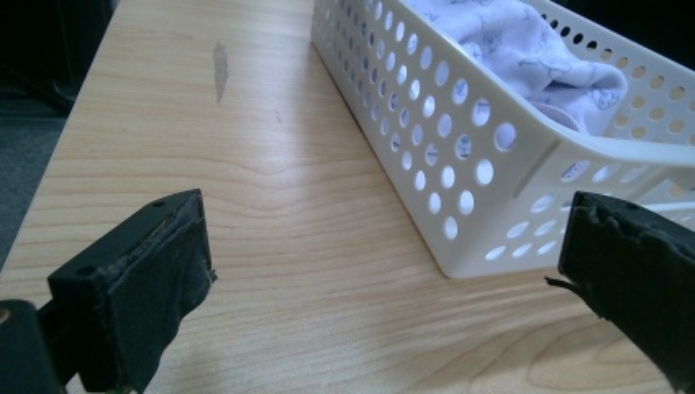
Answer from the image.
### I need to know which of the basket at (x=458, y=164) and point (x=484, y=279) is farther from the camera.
Point (x=484, y=279).

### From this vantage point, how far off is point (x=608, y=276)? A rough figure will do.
Around 8 centimeters.

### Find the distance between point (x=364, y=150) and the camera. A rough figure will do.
Around 22 centimeters.

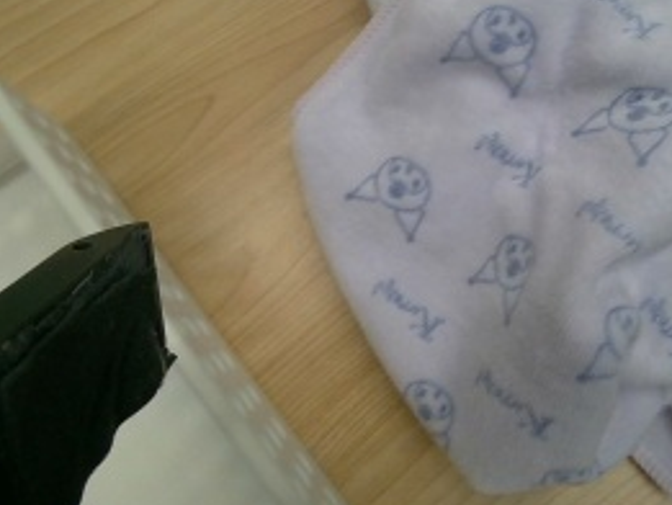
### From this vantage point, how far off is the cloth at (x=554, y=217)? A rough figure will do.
Around 16 centimeters.

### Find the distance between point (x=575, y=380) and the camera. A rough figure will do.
Around 15 centimeters.

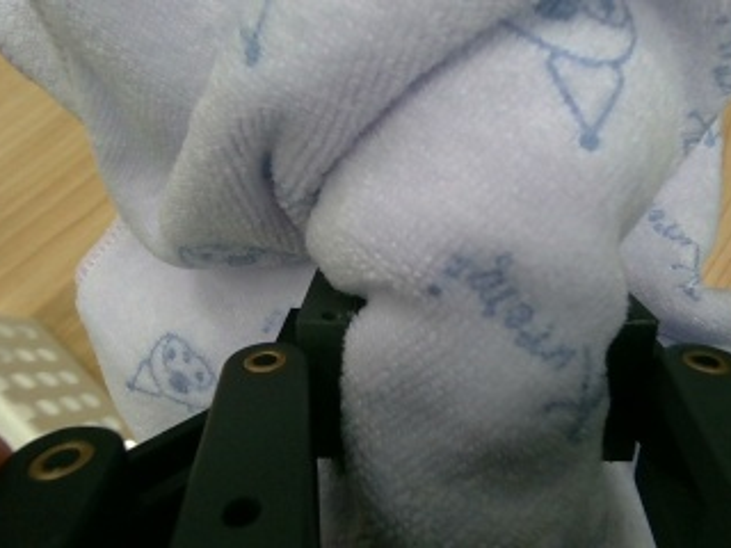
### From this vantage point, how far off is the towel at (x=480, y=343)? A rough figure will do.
Around 7 centimeters.

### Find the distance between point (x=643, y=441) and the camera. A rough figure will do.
Around 7 centimeters.

